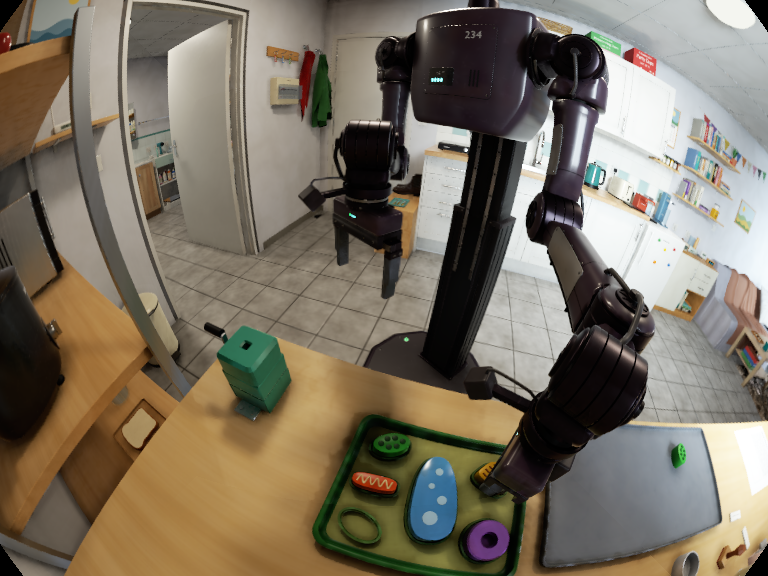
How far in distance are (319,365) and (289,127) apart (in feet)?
7.982

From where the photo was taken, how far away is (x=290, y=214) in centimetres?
260.2

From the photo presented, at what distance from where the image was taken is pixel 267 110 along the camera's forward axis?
1788 mm

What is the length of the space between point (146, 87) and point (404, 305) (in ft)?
15.741

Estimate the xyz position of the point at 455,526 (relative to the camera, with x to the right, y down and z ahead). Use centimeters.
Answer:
(8.7, 28.9, 24.2)

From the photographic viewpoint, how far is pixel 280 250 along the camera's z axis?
2.335 metres

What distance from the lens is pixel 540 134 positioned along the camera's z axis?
6.334ft

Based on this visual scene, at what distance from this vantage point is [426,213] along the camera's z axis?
7.335ft

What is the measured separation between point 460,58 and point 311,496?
2.438ft

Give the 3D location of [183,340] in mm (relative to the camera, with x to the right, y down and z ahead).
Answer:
(-1236, 324, 1386)

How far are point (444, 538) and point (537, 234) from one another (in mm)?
460

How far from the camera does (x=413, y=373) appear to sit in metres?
1.076

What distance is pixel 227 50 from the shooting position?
123.5cm

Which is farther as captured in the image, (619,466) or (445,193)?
(445,193)

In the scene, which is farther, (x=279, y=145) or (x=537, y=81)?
(x=279, y=145)

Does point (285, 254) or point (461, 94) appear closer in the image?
point (461, 94)

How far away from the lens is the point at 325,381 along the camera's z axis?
425 mm

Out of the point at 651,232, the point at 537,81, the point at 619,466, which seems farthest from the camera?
the point at 651,232

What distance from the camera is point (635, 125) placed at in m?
1.355

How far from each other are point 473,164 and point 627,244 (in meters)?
2.153

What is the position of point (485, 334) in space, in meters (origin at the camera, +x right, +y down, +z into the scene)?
(0.638, 0.292, 1.655)

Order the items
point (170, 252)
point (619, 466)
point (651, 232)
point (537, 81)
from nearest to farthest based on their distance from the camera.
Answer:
point (619, 466) → point (537, 81) → point (651, 232) → point (170, 252)

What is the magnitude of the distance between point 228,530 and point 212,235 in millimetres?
2611
